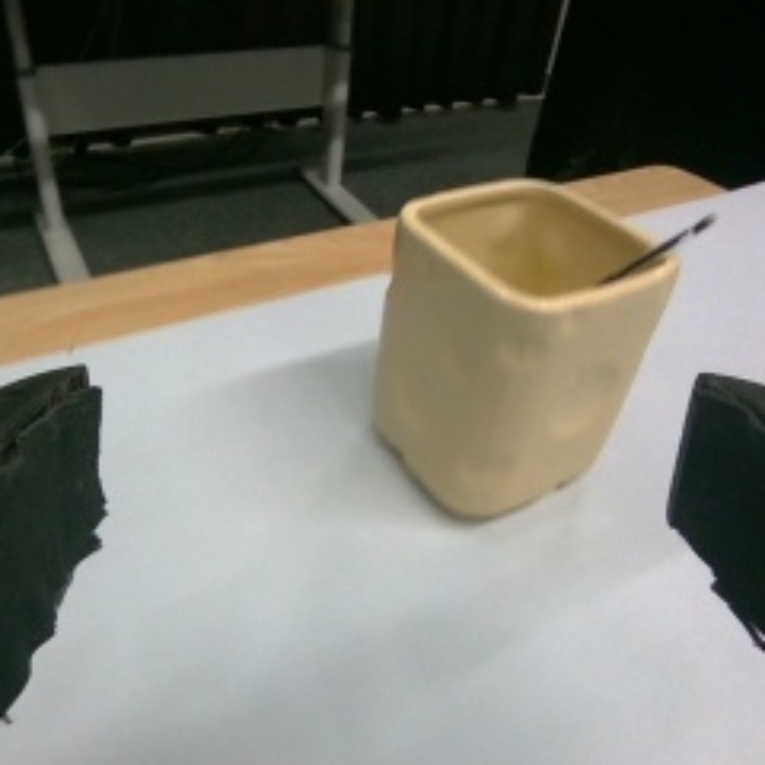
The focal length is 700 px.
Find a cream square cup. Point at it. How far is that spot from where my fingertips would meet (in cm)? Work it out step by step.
Where the fingertips would meet: at (380, 429), depth: about 11.4 cm
Cream square cup: at (511, 342), depth: about 22.6 cm
Forward = object depth - fingertip depth = 22.6 - 11.4 = 11.2 cm
Right of the fingertips: about 5.2 cm
Down from the fingertips: about -2.1 cm
Total distance = sqrt(forward^2 + right^2 + down^2) = sqrt(11.2^2 + 5.2^2 + (-2.1)^2) = 12.5 cm
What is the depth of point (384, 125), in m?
2.393
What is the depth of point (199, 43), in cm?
195.0
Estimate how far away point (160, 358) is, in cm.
36.3
